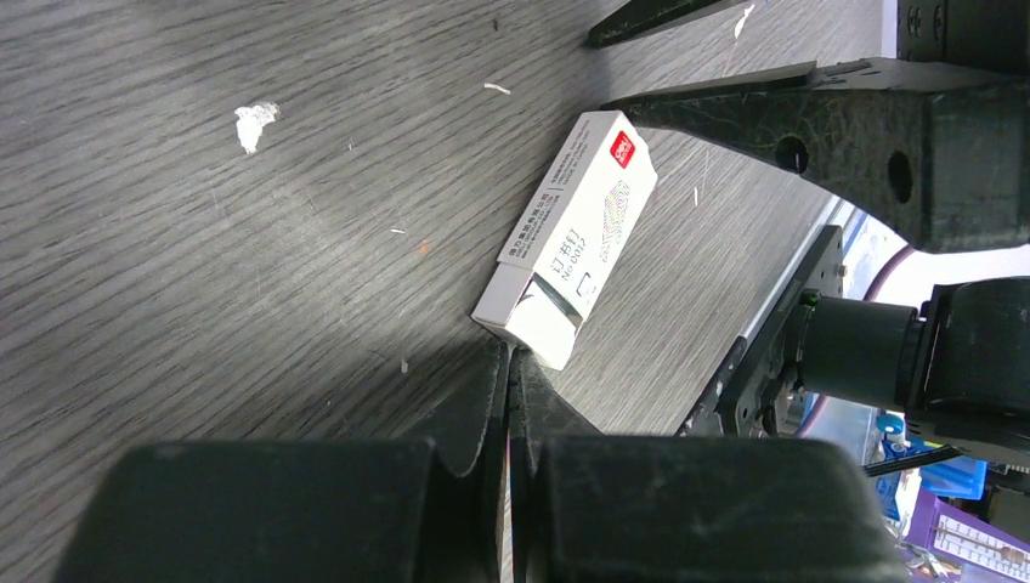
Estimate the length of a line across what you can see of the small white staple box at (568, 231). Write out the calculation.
Physical size ≈ 3.1 cm
Endpoints: (525, 210), (617, 256)
Size in pixels = sqrt((617 - 525)^2 + (256 - 210)^2) = 103 px
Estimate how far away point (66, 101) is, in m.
0.078
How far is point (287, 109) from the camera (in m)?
0.101
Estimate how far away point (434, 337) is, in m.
0.135
